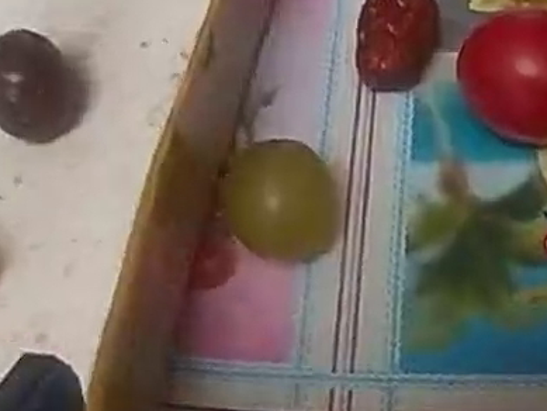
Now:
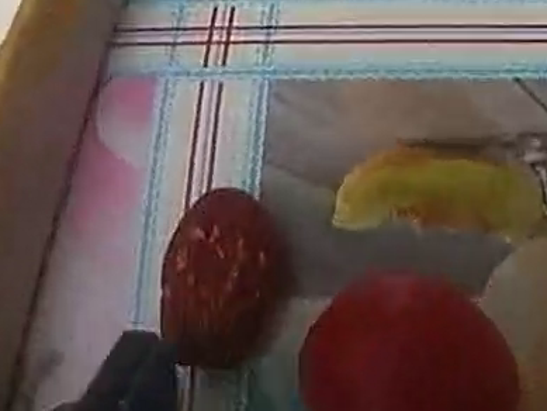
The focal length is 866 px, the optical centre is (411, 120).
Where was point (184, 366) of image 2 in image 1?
[368, 90]
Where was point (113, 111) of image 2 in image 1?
out of view
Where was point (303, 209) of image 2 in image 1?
out of view
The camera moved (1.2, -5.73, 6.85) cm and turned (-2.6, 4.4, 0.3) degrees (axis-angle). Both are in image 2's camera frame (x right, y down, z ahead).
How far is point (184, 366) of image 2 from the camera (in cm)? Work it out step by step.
Same point in image 1: (368, 90)
Lens distortion: too large to triangulate
Depth by eye ~ 13.9 cm
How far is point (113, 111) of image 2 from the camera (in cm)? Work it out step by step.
Same point in image 1: out of view, so can't triangulate
Depth by eye ~ 16.3 cm
